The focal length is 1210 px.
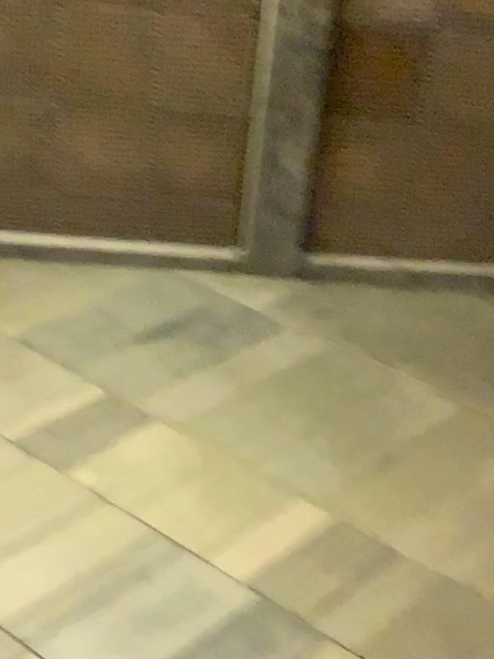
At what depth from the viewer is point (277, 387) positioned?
2892 mm

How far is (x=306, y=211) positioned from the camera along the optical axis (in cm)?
337

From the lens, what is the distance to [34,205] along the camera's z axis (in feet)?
11.0

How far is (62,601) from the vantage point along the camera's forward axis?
6.99 ft

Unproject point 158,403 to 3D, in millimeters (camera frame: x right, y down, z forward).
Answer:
(-203, 171, 2775)

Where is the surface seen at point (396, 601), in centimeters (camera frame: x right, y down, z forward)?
(28, 50, 223)

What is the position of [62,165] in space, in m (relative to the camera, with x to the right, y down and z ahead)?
(-0.50, -0.44, 3.31)

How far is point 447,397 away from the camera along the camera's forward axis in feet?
9.59

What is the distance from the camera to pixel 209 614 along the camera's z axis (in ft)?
7.03

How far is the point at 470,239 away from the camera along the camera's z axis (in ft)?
11.2

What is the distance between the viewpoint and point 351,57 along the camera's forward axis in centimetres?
319

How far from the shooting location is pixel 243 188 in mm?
3334
